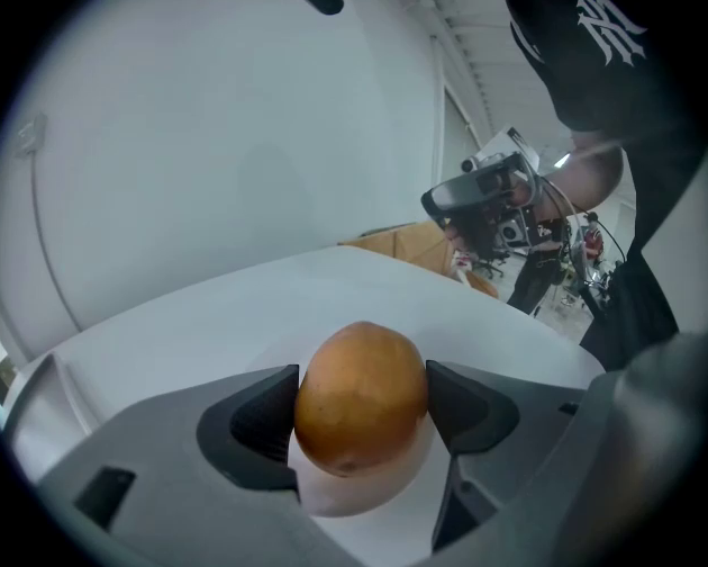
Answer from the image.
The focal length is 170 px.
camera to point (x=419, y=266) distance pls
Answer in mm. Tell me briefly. The z-distance from the camera to point (x=419, y=266) is 1309 mm.
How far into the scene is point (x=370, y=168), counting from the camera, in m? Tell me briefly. The range from the camera to point (x=370, y=168) is 0.722 m.
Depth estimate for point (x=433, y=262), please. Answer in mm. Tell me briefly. Point (x=433, y=262) has a depth from the camera of 1581 mm.
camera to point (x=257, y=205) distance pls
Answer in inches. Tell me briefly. Seen from the camera, point (x=257, y=205) lies at a depth of 18.1 in.
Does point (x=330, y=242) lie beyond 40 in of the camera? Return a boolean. false
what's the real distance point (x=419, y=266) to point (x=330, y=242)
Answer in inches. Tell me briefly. Between point (x=419, y=266) and point (x=330, y=242), the distance is 34.1 in.
